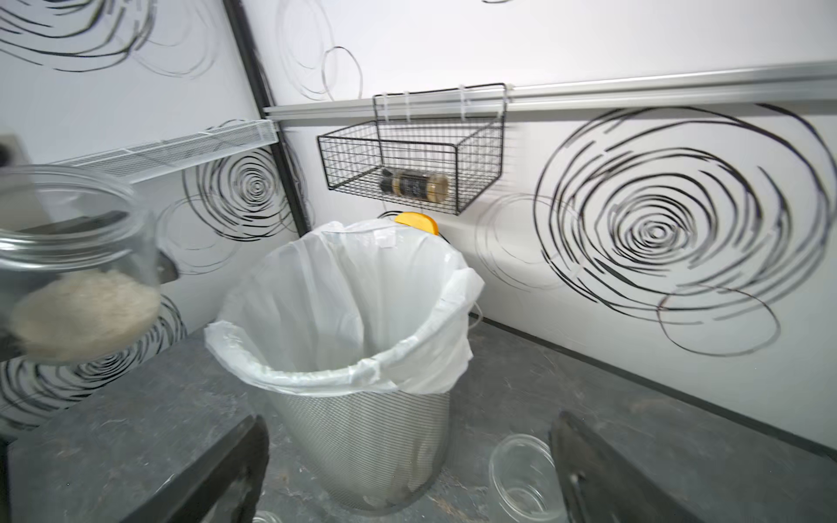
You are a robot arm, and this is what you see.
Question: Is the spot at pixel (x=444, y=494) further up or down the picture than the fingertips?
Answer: Down.

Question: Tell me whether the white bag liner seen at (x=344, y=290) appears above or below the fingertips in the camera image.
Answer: Above.

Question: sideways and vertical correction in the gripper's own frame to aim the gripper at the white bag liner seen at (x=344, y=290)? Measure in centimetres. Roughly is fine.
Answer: Left 10 centimetres / down 15 centimetres.

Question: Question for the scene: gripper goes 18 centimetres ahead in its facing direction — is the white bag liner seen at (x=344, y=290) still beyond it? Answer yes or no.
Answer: Yes.

